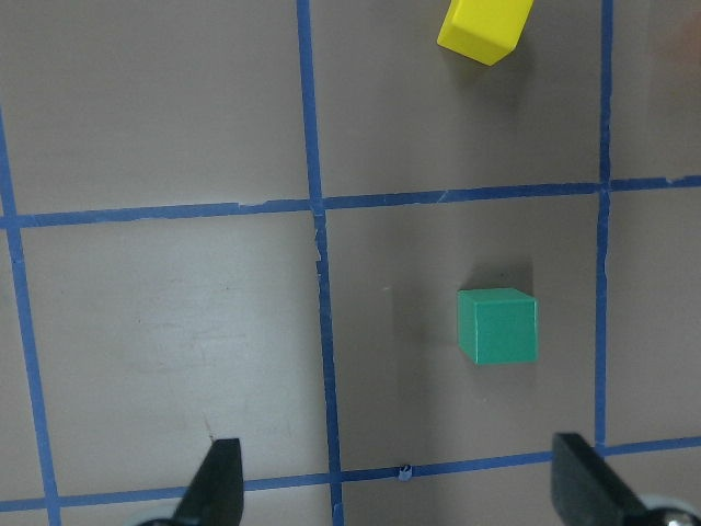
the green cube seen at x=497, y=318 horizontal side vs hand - Right
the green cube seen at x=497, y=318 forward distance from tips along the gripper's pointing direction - 22.6 cm
